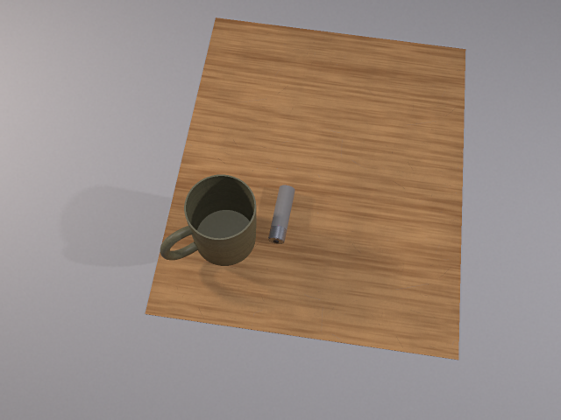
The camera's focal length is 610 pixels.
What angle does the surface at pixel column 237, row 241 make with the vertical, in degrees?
1 deg
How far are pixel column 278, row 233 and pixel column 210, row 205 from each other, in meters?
0.080m
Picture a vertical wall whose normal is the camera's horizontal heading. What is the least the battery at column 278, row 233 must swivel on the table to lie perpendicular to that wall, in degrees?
8 deg
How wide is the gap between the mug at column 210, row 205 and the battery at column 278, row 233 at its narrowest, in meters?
0.014m
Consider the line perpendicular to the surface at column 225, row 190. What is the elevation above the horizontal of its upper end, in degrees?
1 deg
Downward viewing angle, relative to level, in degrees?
66 deg
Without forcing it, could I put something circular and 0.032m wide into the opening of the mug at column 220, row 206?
yes
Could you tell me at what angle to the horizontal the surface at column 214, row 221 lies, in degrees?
0 deg
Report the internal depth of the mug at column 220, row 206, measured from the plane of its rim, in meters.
0.080m
